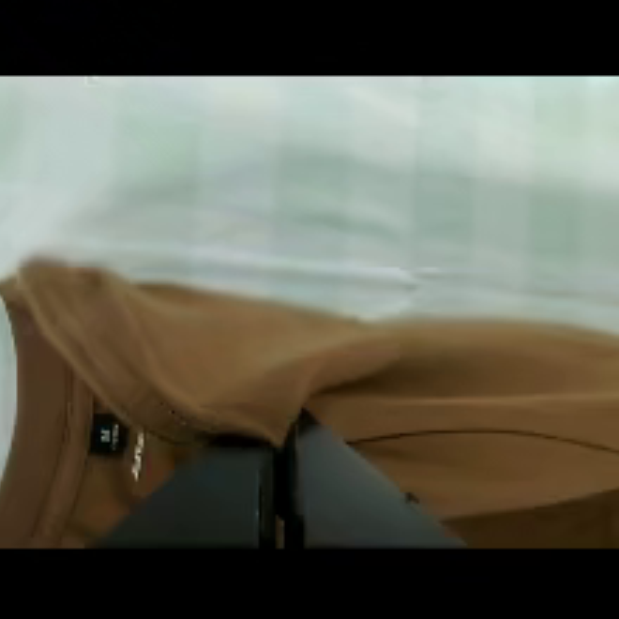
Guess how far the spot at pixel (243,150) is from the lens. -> 32.8 cm
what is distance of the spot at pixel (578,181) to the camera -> 40.8 cm
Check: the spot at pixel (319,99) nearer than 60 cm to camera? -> yes
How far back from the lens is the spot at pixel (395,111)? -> 36.2 cm
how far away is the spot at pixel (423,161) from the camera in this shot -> 36.7 cm
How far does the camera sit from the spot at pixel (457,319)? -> 37.1 cm
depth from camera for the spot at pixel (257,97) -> 33.3 cm
